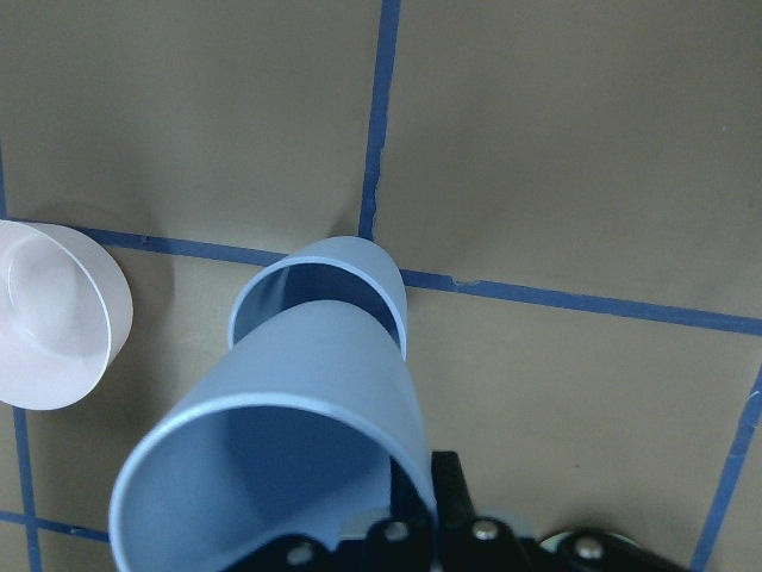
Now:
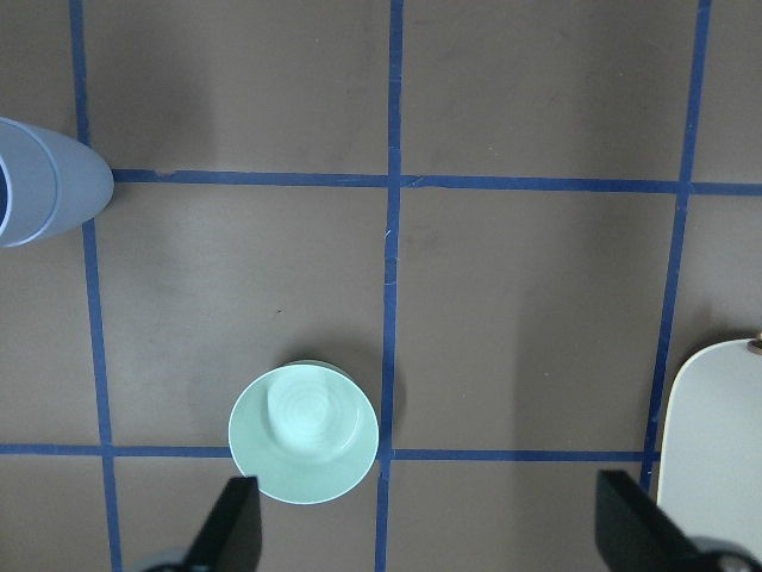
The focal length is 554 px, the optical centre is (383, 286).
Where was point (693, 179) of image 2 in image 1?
out of view
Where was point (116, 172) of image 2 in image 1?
[404, 273]
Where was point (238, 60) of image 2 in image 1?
[600, 147]
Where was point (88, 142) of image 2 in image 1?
[373, 234]
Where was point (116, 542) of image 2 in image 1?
out of view
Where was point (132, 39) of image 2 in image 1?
[456, 106]
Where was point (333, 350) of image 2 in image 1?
[636, 521]
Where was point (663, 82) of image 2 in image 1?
out of view
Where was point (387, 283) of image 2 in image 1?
[732, 454]
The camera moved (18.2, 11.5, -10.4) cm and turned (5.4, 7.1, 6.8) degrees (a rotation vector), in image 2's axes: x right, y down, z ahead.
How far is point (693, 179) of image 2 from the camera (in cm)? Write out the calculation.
Match in image 1: out of view, so can't triangulate
Depth by eye ≈ 44.7 cm
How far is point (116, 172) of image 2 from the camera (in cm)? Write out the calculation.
Match in image 1: (404, 273)
Lens distortion: small
Corrected for the turn = (404, 273) rotated by (-5.4, -7.1, -6.8) degrees = (337, 327)
Shift in x = 337 - 116 = 221 px
Pixels from centre = 337 - 383 = -46 px
Depth = (focal length · move right - pixels from centre · move ahead) / shift = (554 · 18.2 - (-46) · (-10.4)) / 221 = (10082.8 - 478.4) / 221 = 9604.4 / 221 = 43.5 cm
